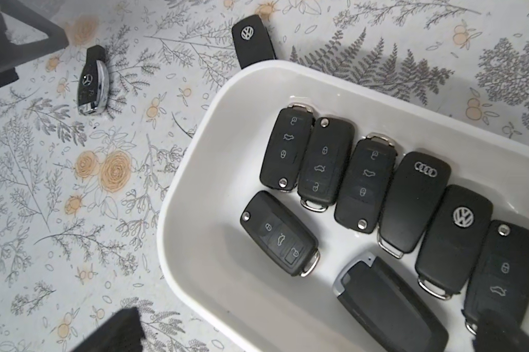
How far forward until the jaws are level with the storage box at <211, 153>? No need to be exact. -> ~17 cm.
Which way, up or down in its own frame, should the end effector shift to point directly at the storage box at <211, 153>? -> Down.
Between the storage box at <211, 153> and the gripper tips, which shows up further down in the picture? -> The gripper tips.
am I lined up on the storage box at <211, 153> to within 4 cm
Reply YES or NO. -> NO.
